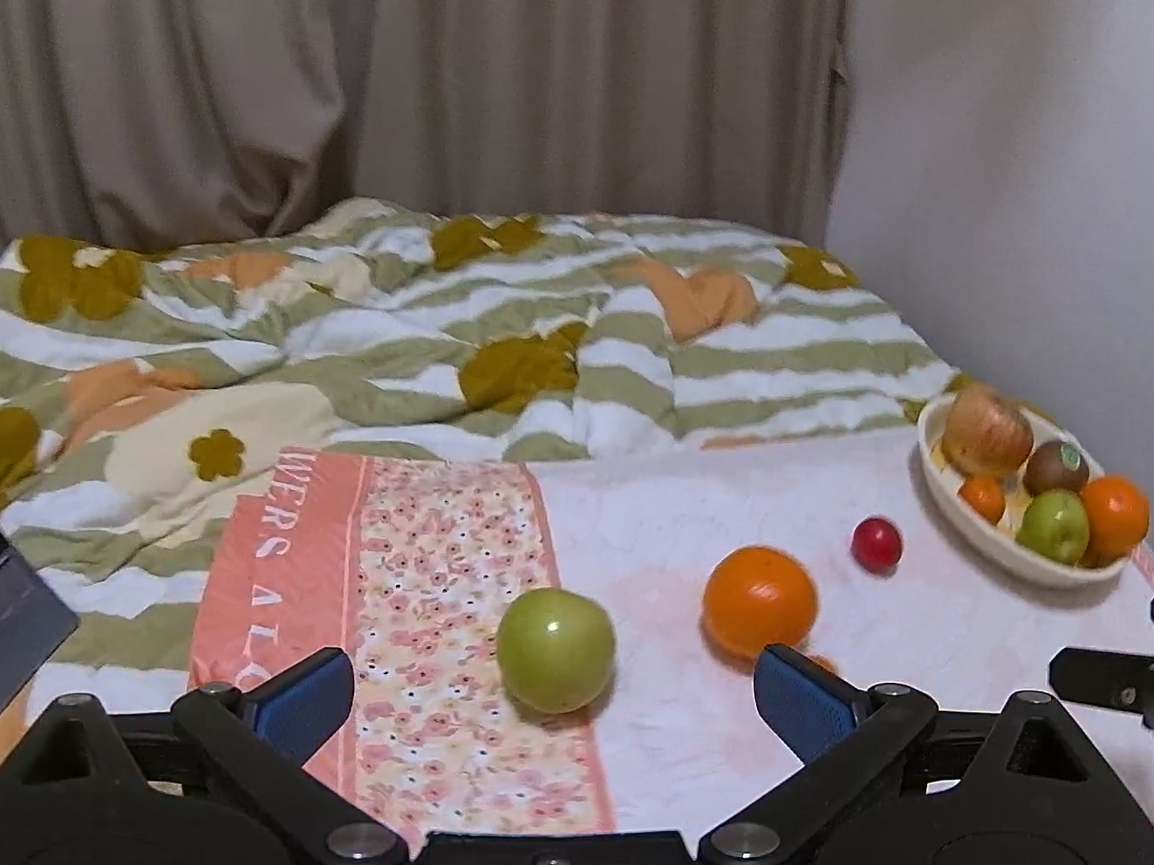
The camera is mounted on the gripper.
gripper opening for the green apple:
53 millimetres.
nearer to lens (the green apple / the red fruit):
The green apple.
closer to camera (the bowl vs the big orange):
The big orange.
